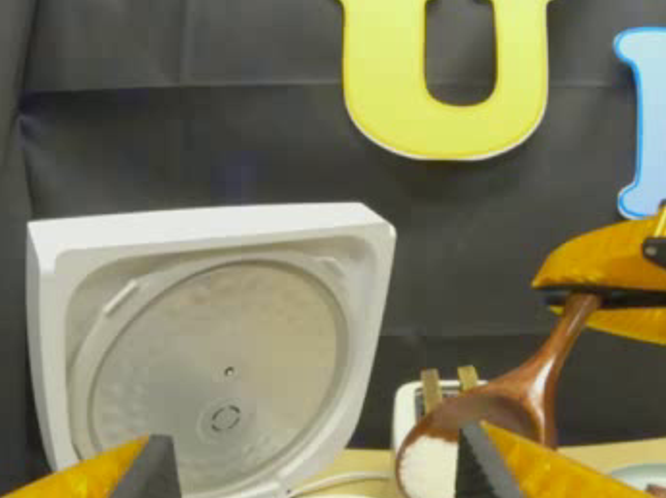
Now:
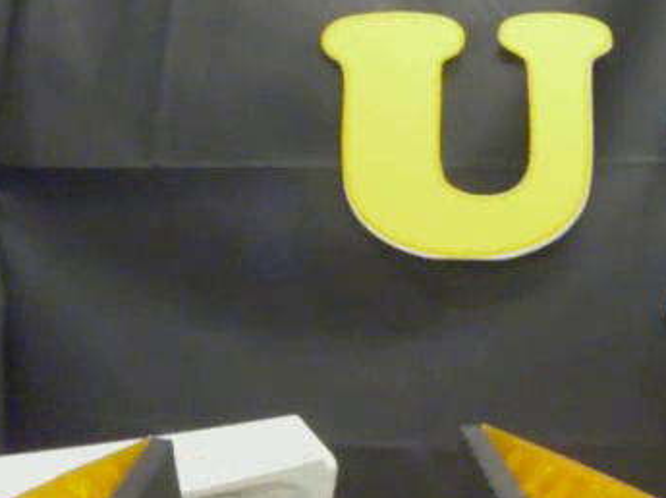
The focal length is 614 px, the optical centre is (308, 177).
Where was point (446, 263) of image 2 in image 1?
[430, 163]
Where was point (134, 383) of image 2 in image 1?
hidden
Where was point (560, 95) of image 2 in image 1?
[522, 30]
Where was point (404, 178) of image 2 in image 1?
[395, 93]
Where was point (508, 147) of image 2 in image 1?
[480, 69]
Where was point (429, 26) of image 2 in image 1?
out of view
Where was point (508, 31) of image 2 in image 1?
out of view
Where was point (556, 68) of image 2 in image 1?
[518, 8]
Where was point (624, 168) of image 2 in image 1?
[574, 90]
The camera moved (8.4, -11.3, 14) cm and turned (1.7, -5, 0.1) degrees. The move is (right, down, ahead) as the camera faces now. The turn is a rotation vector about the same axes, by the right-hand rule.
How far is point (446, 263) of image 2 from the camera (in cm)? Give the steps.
In image 1: (430, 163)
Lens distortion: too large to triangulate
Estimated depth ≈ 71.0 cm
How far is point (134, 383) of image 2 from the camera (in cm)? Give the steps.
In image 1: hidden, so can't triangulate
Estimated depth ≈ 78.4 cm
